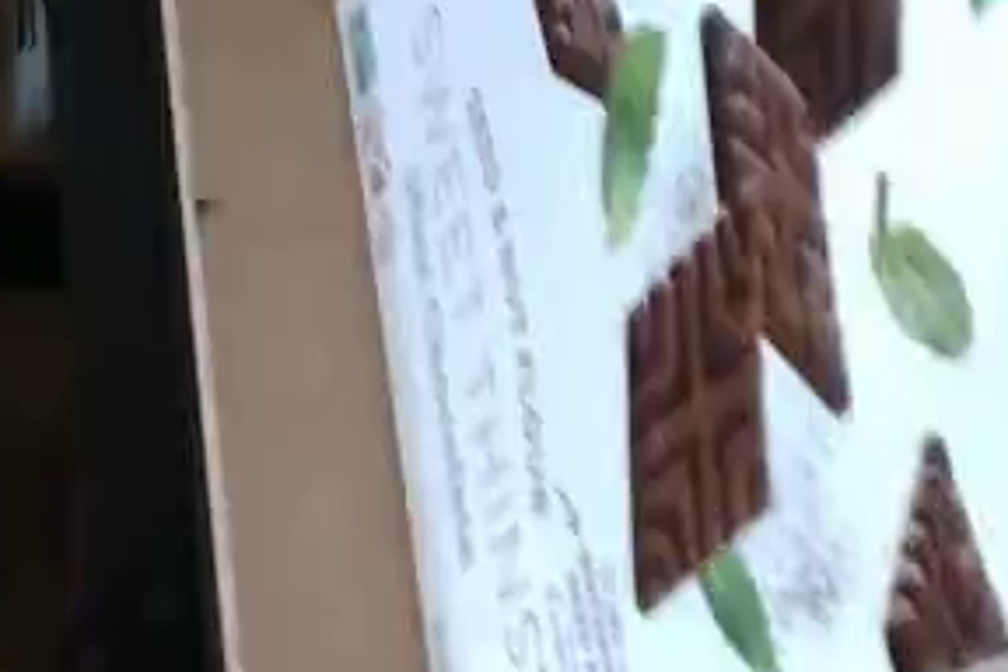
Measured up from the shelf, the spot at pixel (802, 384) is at 11.0 cm.
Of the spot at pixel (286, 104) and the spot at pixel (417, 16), the spot at pixel (417, 16) is higher.
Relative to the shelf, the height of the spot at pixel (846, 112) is 12.5 cm.
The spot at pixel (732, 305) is 10.0 cm above the shelf.
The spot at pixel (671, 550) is 7.8 cm above the shelf.
